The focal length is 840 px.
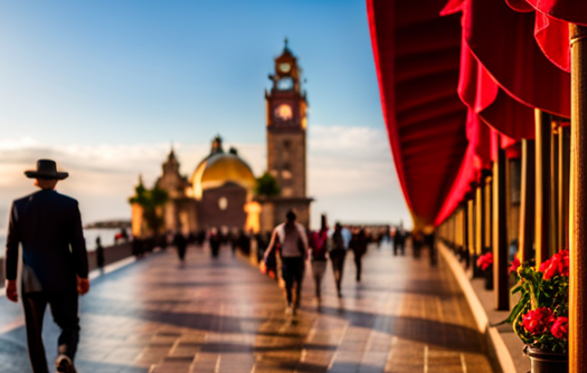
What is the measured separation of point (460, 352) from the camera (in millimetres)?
7901

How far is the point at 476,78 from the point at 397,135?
4214 millimetres

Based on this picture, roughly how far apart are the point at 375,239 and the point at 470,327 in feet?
189

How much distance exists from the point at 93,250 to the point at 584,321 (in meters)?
28.5

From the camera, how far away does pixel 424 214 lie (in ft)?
130

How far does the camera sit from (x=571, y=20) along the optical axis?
3.27m

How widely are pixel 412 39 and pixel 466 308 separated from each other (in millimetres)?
5322

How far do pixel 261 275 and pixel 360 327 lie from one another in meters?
11.8

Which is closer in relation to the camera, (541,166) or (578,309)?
(578,309)

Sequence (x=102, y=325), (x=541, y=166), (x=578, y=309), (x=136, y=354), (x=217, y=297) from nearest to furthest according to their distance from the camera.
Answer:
(x=578, y=309), (x=541, y=166), (x=136, y=354), (x=102, y=325), (x=217, y=297)

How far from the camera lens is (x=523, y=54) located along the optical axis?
17.2 feet

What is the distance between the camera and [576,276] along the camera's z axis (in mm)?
3452

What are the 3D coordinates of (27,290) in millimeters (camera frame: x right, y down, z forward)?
(-1858, 730, 5806)

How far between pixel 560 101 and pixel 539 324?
6.17 ft

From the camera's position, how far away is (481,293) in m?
11.1

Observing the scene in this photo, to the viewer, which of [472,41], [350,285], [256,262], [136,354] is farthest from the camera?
[256,262]

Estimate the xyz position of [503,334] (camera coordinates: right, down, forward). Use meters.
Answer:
(1.68, 1.19, 6.79)

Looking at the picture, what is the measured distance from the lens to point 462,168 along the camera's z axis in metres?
18.5

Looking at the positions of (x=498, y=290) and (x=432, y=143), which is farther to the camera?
(x=432, y=143)

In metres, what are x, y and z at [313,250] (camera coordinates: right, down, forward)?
(0.32, 1.03, 13.43)

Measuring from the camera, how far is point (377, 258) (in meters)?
34.2

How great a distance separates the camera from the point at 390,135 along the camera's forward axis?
1101 centimetres

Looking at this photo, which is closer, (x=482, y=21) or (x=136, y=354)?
(x=482, y=21)
